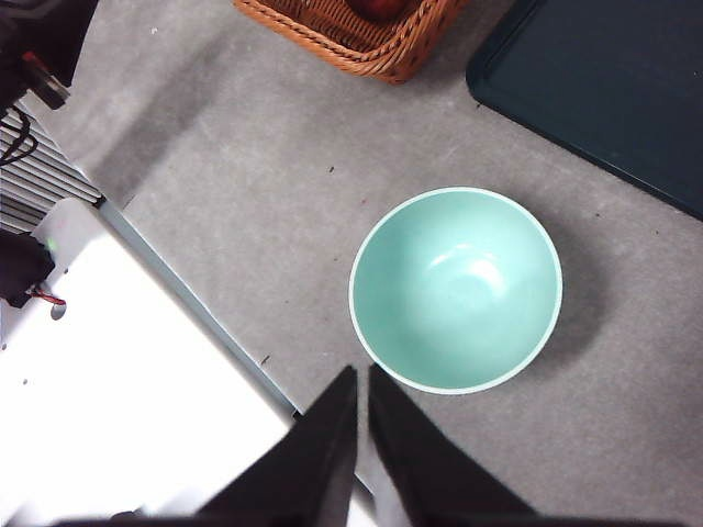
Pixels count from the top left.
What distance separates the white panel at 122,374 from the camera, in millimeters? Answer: roughly 412 millimeters
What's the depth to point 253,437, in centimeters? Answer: roughly 35.4 centimeters
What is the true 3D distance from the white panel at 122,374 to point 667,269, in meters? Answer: roughly 0.405 meters
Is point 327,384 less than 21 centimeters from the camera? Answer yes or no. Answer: no
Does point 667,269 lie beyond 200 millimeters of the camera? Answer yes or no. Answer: yes
